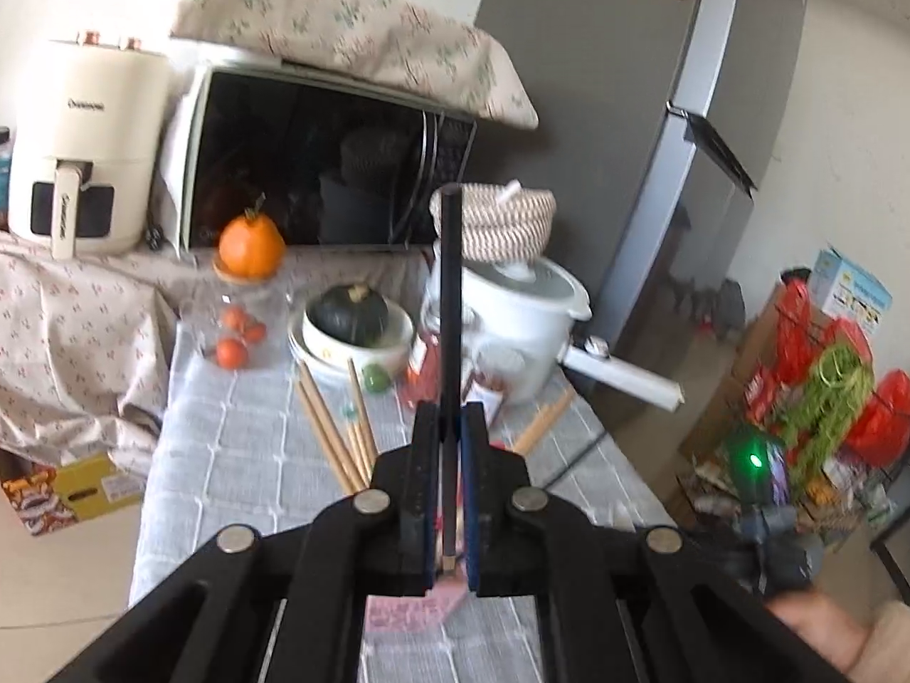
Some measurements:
**Question:** Check this for me: is the green squash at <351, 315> wider than 20 cm?
**Answer:** no

**Question:** Does the microwave at <343, 160> need to move down or up in the image so that it reaches the green squash?
**Answer:** down

